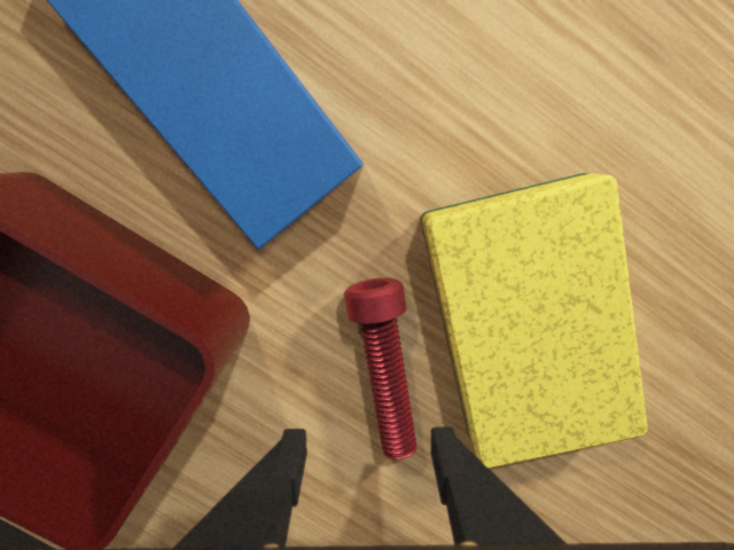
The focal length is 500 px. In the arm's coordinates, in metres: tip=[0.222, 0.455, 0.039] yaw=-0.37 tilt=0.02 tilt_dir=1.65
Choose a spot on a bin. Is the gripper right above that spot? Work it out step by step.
Bin: at (95, 361)
Going straight down, the gripper lands at: (369, 348)
Offset right in the image ≈ -0.122 m
Offset up in the image ≈ -0.003 m
Image right, in the arm's axes = (cos(yaw), sin(yaw)) = (cos(-0.37), sin(-0.37)) = (0.932, -0.362)
Image up, in the arm's axes = (-sin(yaw), cos(yaw)) = (0.362, 0.932)
Move = offset right * image right + offset up * image up = -0.122 * (0.932, -0.362) + (-0.003) * (0.362, 0.932) = (-0.115, 0.041) m
Goal = tip + move = (0.222, 0.455) + (-0.115, 0.041) = (0.107, 0.496) m
Distance to move = sqrt((-0.115)^2 + 0.041^2) = 0.122 m
Lined up (within 0.02 m)? 0.122 >= 0.02, so no
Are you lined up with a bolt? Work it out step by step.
Bolt: at (384, 360)
Going straight down, the gripper lands at: (369, 348)
Offset right in the image ≈ 0.007 m
Offset up in the image ≈ 0.003 m
Image right, in the arm's axes = (cos(yaw), sin(yaw)) = (cos(-0.37), sin(-0.37)) = (0.932, -0.362)
Image up, in the arm's axes = (-sin(yaw), cos(yaw)) = (0.362, 0.932)
Move = offset right * image right + offset up * image up = 0.007 * (0.932, -0.362) + 0.003 * (0.362, 0.932) = (0.008, 0.000) m
Goal = tip + move = (0.222, 0.455) + (0.008, 0.000) = (0.230, 0.455) m
Distance to move = sqrt(0.008^2 + 0.000^2) = 0.008 m
Lined up (within 0.02 m)? 0.008 < 0.02, so yes
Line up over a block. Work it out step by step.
Block: at (220, 103)
Going straight down, the gripper lands at: (369, 348)
Offset right in the image ≈ -0.047 m
Offset up in the image ≈ 0.102 m
Image right, in the arm's axes = (cos(yaw), sin(yaw)) = (cos(-0.37), sin(-0.37)) = (0.932, -0.362)
Image up, in the arm's axes = (-sin(yaw), cos(yaw)) = (0.362, 0.932)
Move = offset right * image right + offset up * image up = -0.047 * (0.932, -0.362) + 0.102 * (0.362, 0.932) = (-0.007, 0.112) m
Goal = tip + move = (0.222, 0.455) + (-0.007, 0.112) = (0.215, 0.567) m
Distance to move = sqrt((-0.007)^2 + 0.112^2) = 0.112 m
Already lined up (within 0.02 m)? 0.112 >= 0.02, so no
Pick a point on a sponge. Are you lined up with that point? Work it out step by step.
Sponge: at (539, 317)
Going straight down, the gripper lands at: (369, 348)
Offset right in the image ≈ 0.068 m
Offset up in the image ≈ 0.022 m
Image right, in the arm's axes = (cos(yaw), sin(yaw)) = (cos(-0.37), sin(-0.37)) = (0.932, -0.362)
Image up, in the arm's axes = (-sin(yaw), cos(yaw)) = (0.362, 0.932)
Move = offset right * image right + offset up * image up = 0.068 * (0.932, -0.362) + 0.022 * (0.362, 0.932) = (0.071, -0.004) m
Goal = tip + move = (0.222, 0.455) + (0.071, -0.004) = (0.293, 0.451) m
Distance to move = sqrt(0.071^2 + (-0.004)^2) = 0.071 m
Lined up (within 0.02 m)? 0.071 >= 0.02, so no
